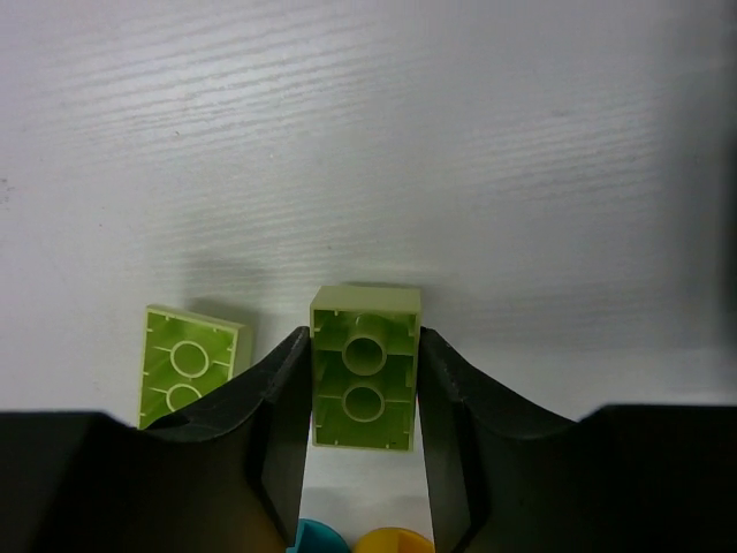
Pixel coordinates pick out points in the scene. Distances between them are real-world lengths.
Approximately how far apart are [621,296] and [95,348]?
192 mm

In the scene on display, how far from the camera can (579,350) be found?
0.511 ft

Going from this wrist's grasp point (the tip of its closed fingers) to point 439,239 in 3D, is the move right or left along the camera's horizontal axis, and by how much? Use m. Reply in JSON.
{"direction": "right", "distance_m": 0.025}

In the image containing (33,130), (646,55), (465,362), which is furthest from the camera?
(33,130)

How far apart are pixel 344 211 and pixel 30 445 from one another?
0.410 feet

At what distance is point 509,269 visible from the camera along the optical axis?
0.151 m

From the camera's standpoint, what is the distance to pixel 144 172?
0.507 feet

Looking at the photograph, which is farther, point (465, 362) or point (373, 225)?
point (373, 225)

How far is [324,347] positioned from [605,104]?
111 mm

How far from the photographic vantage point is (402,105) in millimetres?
141

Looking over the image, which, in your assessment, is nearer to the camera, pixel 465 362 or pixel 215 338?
pixel 465 362

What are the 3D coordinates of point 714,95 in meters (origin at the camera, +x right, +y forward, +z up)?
(0.103, 0.132, 0.053)

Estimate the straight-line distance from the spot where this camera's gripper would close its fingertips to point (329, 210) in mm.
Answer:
44

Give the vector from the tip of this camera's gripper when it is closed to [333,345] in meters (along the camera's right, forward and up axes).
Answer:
(-0.009, -0.018, 0.000)

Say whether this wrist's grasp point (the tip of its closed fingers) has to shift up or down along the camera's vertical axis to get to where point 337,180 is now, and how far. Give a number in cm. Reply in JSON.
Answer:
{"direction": "up", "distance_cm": 5.2}

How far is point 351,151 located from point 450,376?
0.081 metres

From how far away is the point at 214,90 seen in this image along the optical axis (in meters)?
0.145

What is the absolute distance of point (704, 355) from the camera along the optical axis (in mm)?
152

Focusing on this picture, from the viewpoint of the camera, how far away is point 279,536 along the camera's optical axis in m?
0.090

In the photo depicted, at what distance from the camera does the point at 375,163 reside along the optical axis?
146mm

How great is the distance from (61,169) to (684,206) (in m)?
0.208

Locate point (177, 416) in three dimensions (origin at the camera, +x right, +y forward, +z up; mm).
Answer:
(-32, 77, -24)

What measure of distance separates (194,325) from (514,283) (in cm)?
10.6

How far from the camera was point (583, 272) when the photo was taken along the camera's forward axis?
14.9 cm

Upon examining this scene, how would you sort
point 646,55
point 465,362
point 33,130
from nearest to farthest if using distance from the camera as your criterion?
point 465,362, point 646,55, point 33,130

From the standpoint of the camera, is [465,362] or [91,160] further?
[91,160]

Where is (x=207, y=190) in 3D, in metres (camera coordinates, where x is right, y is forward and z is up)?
(-0.053, 0.154, 0.029)
